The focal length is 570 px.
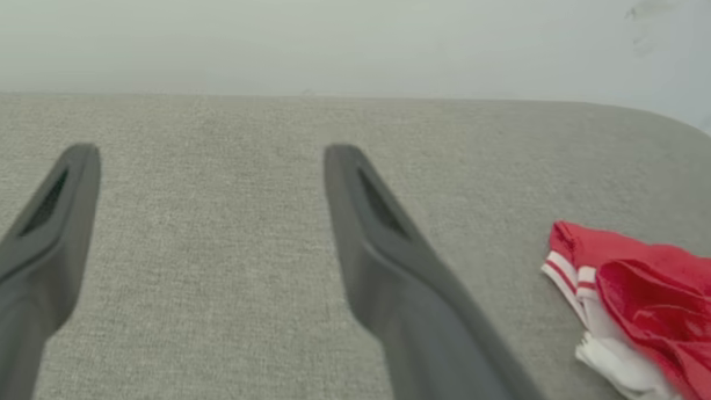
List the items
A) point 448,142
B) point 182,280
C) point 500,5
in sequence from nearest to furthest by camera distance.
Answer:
1. point 182,280
2. point 448,142
3. point 500,5

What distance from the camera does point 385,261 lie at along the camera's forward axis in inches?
3.38

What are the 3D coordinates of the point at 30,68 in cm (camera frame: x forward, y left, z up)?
(60.0, 38.4, 15.5)

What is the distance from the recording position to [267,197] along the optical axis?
360 mm

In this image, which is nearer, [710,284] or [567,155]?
[710,284]

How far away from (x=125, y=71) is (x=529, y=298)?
498mm

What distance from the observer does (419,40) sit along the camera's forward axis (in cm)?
64.6

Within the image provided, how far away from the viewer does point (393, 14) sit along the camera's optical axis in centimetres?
62.3

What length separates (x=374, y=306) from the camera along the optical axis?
8.8cm

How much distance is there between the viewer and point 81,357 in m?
0.25

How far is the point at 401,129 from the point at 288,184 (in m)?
0.12

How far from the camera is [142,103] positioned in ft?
1.49

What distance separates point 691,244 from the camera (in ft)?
1.26

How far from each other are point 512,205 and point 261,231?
6.25 inches

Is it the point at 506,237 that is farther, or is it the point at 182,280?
the point at 506,237

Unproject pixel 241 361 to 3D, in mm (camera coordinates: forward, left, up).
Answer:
(268, 53, -75)

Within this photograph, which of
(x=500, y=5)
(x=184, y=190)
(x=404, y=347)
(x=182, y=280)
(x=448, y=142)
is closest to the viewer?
(x=404, y=347)

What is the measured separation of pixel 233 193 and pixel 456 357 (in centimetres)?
29.9

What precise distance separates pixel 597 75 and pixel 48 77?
635 mm

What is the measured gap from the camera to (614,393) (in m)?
0.29

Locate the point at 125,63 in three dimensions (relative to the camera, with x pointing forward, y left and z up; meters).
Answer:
(0.613, 0.264, 0.159)
